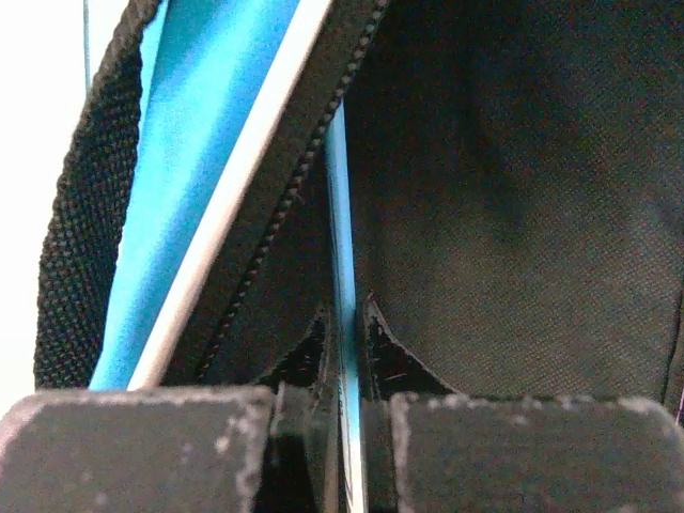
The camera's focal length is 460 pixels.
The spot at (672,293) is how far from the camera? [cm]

approx. 17.8 centimeters

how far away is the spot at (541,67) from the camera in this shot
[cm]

approx. 18.9 centimeters

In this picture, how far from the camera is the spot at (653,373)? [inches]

approx. 7.2 inches

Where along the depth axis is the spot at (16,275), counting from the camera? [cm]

approx. 21.2 centimeters

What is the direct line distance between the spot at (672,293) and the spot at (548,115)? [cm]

approx. 8.7 centimeters

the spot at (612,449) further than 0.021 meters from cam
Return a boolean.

true

